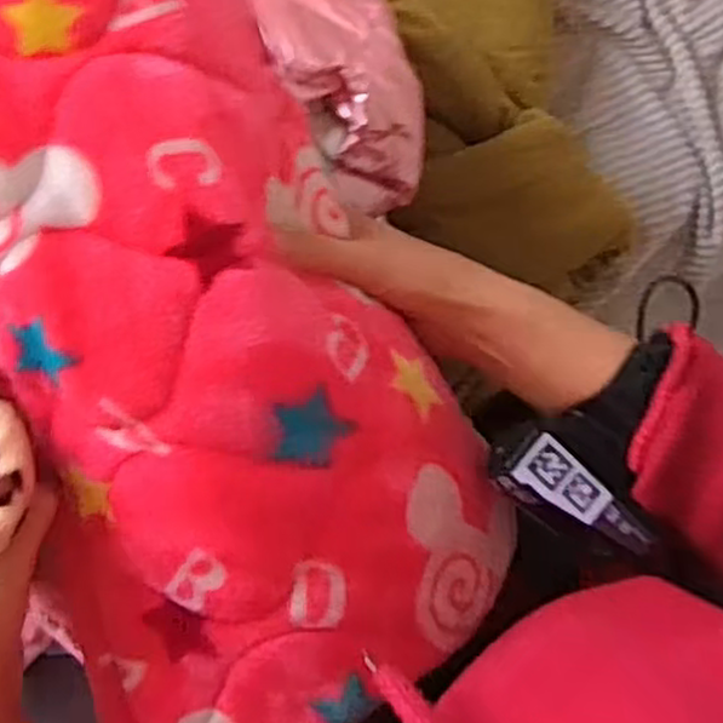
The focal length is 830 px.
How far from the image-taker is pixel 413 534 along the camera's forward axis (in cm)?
38.2

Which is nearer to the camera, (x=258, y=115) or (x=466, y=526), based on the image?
(x=258, y=115)

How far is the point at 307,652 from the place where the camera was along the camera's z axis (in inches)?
14.74

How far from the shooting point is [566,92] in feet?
2.805

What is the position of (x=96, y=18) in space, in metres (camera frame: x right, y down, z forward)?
(-0.104, -0.137, 0.305)

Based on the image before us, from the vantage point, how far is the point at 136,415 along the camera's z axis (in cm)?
33.0

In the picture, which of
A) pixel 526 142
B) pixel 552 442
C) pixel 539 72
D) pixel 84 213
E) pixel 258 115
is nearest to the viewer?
pixel 84 213

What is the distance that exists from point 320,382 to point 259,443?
0.034 meters

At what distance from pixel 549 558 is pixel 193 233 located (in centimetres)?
25.4

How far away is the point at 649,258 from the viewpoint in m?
0.877

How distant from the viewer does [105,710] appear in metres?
0.386

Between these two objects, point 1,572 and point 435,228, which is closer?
point 1,572

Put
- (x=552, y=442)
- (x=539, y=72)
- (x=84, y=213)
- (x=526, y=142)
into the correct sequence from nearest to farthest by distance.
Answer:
(x=84, y=213), (x=552, y=442), (x=526, y=142), (x=539, y=72)

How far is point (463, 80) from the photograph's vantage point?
2.396 feet

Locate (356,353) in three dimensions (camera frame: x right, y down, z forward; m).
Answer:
(-0.004, -0.005, 0.361)

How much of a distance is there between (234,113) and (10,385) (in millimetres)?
150

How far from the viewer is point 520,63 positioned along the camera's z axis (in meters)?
0.798

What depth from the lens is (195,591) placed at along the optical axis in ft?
1.183

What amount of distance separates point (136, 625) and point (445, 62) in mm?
540

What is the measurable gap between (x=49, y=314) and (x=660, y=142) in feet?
2.256

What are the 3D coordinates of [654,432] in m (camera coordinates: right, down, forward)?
(0.114, 0.025, 0.389)

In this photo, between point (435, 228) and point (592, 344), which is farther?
point (435, 228)

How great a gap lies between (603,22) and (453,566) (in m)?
0.630
